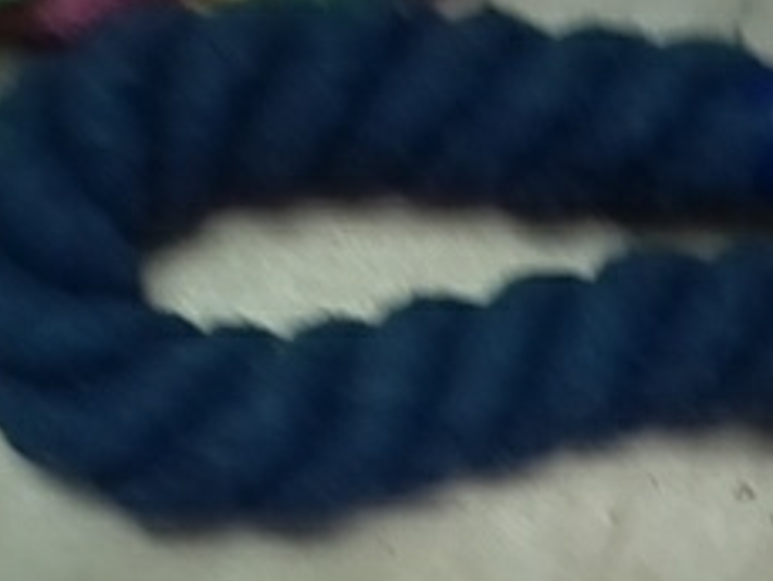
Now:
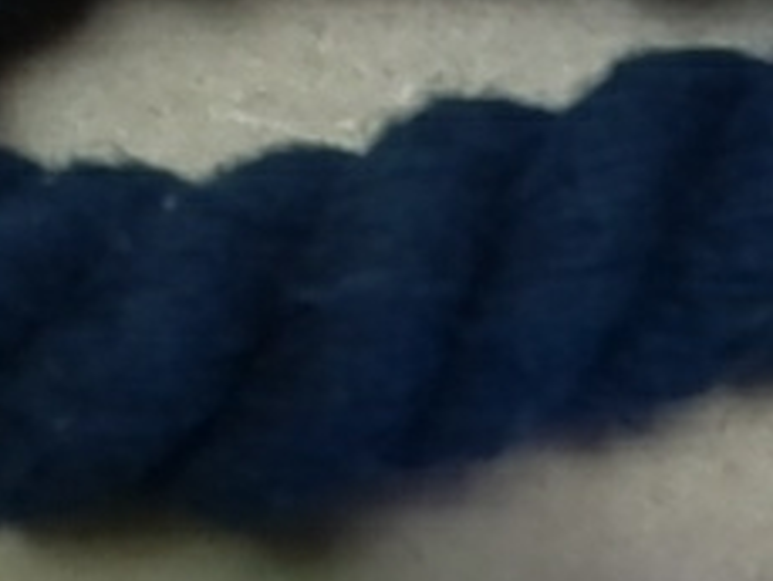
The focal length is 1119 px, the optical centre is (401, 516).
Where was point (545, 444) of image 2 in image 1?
[464, 481]
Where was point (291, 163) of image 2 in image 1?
[339, 329]
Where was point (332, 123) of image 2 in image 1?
[344, 299]
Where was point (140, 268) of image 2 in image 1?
[263, 382]
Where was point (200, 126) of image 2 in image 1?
[268, 299]
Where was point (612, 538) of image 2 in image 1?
[505, 539]
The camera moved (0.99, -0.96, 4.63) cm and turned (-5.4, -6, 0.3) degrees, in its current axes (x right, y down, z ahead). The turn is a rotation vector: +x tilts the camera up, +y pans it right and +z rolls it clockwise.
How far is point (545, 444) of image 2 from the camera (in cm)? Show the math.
Match in image 1: (464, 481)
Lens distortion: small
With the camera's turn undone = (464, 481) rotated by (5.4, 6, -0.3) degrees = (583, 373)
Parallax in y = 373 − 444 = -71 px
Pixels from centre = 373 − 516 = -143 px
Depth = (focal length × move down − pixels from centre × move ahead) / parallax = (1119 × (-0.96) − (-143) × 4.63) / (-71) = (-1074.24 − (-662.09)) / (-71) = -412.15 / (-71) = 5.8 cm
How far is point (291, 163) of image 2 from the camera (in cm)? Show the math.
Match in image 1: (339, 329)
Lens distortion: small
With the camera's turn undone = (339, 329) rotated by (5.4, 6, -0.3) degrees = (455, 219)
Parallax in x = 455 − 291 = 164 px
Pixels from centre = 455 − 401 = 54 px
Depth = (focal length × move right − pixels from centre × move ahead) / parallax = (1119 × 0.99 − 54 × 4.63) / 164 = (1107.81 − 250.02) / 164 = 857.79 / 164 = 5.2 cm
